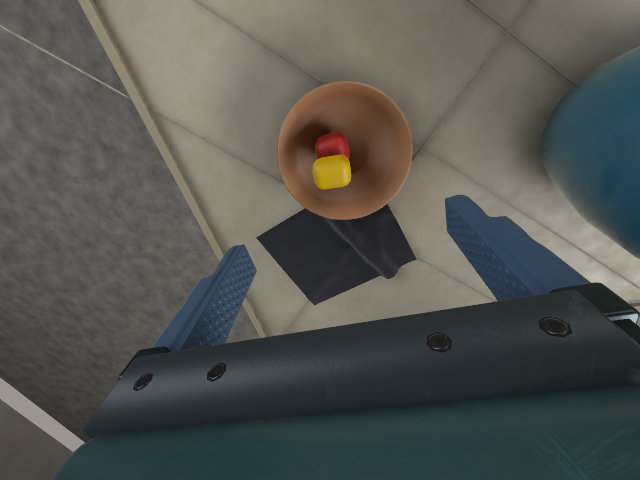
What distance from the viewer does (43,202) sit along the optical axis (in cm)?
129.6

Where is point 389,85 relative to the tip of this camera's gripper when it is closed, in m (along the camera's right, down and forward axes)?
(0.071, -0.184, 0.174)

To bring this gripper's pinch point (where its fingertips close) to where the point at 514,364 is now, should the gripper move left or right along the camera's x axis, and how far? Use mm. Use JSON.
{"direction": "right", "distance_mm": 22}

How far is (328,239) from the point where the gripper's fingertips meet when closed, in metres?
0.283

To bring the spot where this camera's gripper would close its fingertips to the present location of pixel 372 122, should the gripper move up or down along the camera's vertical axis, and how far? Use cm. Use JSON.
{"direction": "up", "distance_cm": 14.3}

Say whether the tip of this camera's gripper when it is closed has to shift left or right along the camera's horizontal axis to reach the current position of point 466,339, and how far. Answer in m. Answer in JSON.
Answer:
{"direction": "right", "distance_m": 0.017}

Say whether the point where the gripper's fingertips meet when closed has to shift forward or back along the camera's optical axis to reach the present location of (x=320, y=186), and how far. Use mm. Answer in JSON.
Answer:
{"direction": "forward", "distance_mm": 166}

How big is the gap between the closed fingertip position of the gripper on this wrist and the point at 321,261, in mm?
307

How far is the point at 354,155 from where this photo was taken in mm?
362

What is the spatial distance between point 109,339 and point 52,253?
659mm

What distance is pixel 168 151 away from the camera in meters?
0.381

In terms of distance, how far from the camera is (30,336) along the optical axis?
182.5 centimetres

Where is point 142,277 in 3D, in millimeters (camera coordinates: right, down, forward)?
(-963, 203, 1479)

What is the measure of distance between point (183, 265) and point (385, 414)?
1548mm

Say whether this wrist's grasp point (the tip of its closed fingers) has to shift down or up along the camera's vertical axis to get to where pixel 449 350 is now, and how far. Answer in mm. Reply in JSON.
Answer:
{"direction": "down", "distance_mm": 23}

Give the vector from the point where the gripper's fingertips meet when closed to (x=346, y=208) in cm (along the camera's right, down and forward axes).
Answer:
(2.4, -4.2, 21.9)

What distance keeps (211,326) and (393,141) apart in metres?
0.306

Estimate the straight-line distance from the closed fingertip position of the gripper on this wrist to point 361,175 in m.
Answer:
0.240

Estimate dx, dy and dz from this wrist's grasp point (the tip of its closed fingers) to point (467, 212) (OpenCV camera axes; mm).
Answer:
(52, -11, -33)

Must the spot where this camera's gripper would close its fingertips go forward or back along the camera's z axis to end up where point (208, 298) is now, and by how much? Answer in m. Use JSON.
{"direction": "back", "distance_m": 0.034}
